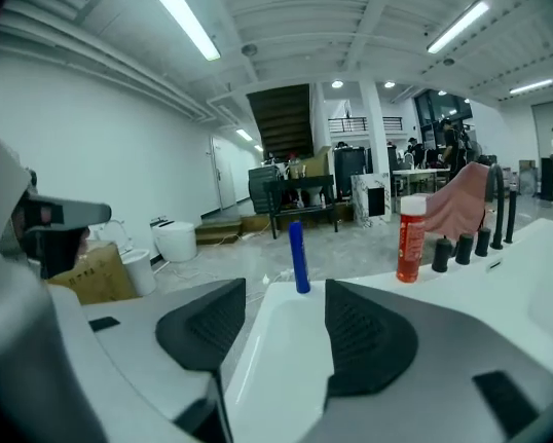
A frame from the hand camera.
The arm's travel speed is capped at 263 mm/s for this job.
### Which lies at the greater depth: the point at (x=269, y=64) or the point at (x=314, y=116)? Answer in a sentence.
I'd go with the point at (x=314, y=116).

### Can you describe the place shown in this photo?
It is a large indoor space with white walls, exposed ceiling pipes and bright strip lights. A staircase and a railed upper level are in the background, with tables and a few people toward the right. A white surface with a few objects on it is in the foreground.

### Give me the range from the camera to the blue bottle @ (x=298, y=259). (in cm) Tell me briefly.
Roughly 34 cm from the viewpoint.

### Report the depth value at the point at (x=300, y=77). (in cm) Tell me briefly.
About 204 cm.

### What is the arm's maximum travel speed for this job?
263 mm/s

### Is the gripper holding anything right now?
No, its jaws are open and nothing is between them.

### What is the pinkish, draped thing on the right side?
A piece of cloth

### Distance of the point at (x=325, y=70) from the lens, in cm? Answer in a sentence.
It's 207 cm away.

